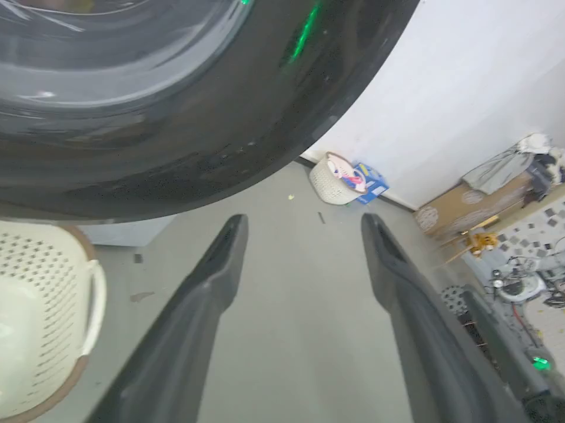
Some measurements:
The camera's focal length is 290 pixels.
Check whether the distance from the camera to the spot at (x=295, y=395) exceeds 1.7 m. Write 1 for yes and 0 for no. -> 0
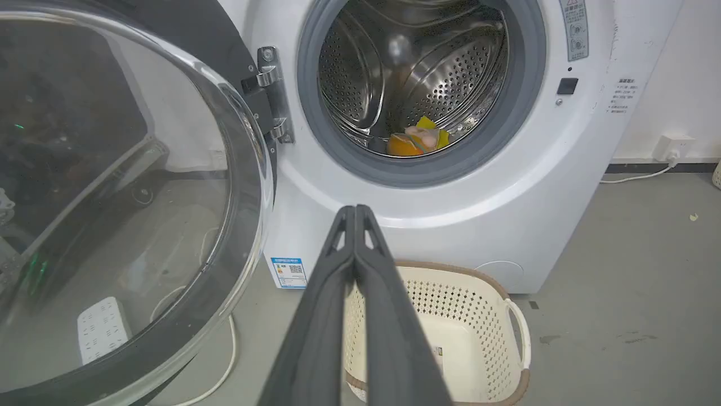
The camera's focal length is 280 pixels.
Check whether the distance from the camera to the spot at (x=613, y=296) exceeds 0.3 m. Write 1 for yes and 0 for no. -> 1
